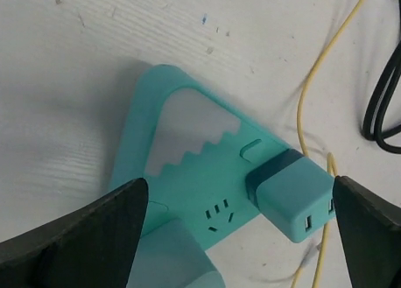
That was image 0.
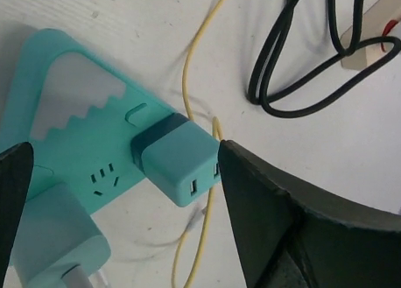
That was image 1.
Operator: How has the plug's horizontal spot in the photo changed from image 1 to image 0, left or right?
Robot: Right.
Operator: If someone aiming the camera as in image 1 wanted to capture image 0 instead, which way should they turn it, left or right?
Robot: Left.
